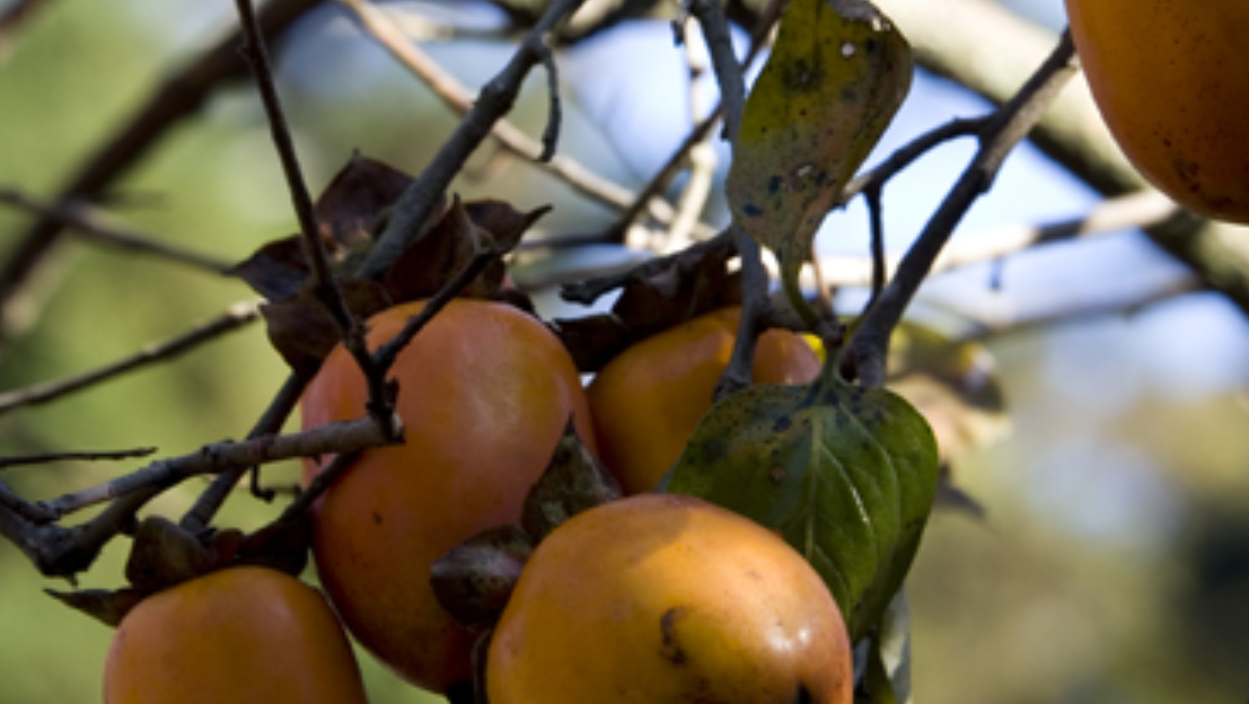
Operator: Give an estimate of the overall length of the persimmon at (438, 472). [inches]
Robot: That's around 2.5 inches.
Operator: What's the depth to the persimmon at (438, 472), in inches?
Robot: Maybe 20.8 inches.
